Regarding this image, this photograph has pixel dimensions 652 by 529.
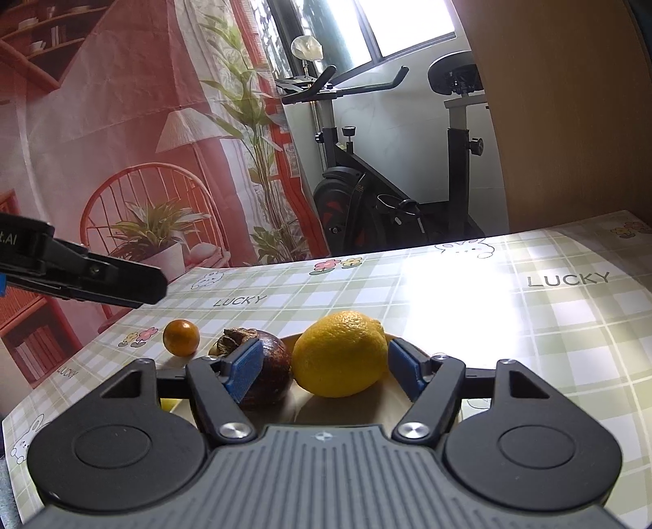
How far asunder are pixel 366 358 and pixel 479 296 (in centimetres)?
14.5

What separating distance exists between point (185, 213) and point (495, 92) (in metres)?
0.792

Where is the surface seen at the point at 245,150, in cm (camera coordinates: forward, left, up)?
(96.5, 26.1, 40.1)

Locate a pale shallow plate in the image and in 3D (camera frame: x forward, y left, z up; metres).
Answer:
(346, 411), at (0.179, -0.016, -0.092)

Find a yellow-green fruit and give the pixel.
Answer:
(169,404)

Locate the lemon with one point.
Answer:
[340, 354]

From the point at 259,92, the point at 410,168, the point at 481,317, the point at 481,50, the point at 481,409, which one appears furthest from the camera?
the point at 410,168

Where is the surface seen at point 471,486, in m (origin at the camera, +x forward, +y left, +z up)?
(0.037, -0.025, -0.037)

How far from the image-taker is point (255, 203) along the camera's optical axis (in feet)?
3.316

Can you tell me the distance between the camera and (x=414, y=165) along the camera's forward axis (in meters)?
1.258

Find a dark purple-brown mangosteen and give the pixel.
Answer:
[269, 366]

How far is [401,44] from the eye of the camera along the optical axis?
3.684ft

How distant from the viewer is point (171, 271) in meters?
0.751

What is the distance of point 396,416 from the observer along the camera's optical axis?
0.162 meters

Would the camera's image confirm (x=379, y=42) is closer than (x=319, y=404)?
No

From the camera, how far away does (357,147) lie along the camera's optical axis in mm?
1418

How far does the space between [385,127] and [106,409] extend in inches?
56.46

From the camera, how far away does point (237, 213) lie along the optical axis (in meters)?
0.934

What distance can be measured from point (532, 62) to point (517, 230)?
0.983 feet

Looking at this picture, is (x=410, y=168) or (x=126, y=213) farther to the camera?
(x=410, y=168)

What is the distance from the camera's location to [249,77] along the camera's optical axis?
0.961 m

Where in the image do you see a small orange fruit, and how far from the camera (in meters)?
(181, 338), 0.302 meters
